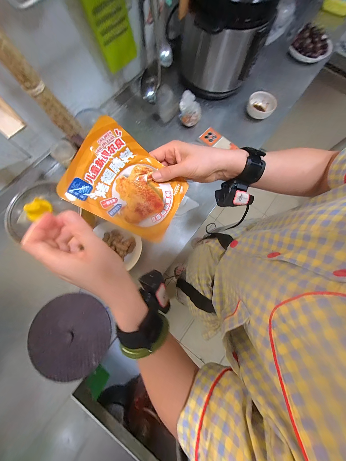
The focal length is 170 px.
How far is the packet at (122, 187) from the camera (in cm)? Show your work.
Endpoints: (76, 152), (176, 211)
Real span ≈ 16.1 cm
Span in pixels = √((176 − 76)² + (211 − 152)²) = 116 px
Distance from the camera = focal length × real span / span in pixels = 170 × 16.1 / 116 = 23.6 cm
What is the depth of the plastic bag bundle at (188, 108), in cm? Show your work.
Endpoints: (188, 90), (188, 127)
Real span ≈ 12.8 cm
Span in pixels = 127 − 90 = 37 px
Distance from the camera = focal length × real span / span in pixels = 170 × 12.8 / 37 = 58.8 cm
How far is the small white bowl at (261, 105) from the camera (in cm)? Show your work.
Endpoints: (246, 105), (277, 105)
Real span ≈ 11.6 cm
Span in pixels = 277 − 246 = 31 px
Distance from the camera = focal length × real span / span in pixels = 170 × 11.6 / 31 = 63.6 cm
